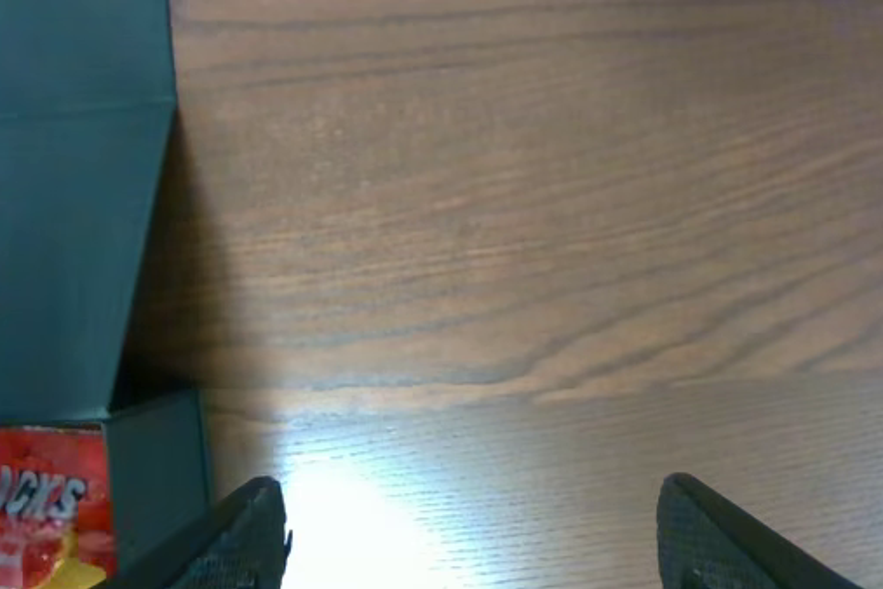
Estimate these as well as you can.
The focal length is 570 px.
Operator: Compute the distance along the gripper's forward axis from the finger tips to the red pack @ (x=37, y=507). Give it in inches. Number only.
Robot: 5.3
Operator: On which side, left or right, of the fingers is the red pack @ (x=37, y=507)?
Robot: left
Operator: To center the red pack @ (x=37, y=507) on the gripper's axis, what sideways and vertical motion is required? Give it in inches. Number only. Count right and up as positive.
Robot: [-8.2, -5.1]
